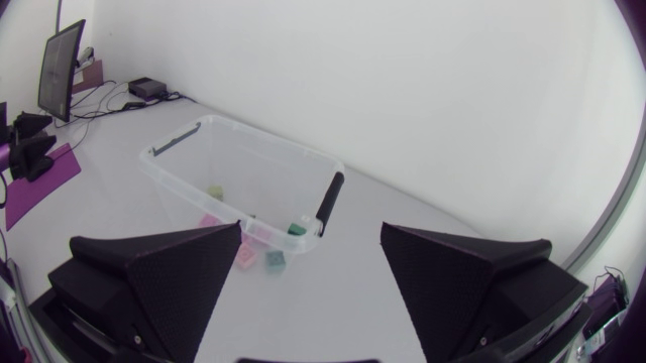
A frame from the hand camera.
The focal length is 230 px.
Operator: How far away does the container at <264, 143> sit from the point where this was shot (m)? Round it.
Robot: 0.39 metres
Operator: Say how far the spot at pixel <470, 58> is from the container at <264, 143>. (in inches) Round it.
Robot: 21 inches
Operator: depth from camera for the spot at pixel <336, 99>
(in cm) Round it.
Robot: 63 centimetres
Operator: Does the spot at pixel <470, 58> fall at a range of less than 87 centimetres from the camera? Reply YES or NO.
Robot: YES
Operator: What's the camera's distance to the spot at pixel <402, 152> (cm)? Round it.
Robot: 62 centimetres
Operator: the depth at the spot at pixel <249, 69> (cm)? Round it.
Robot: 69 centimetres
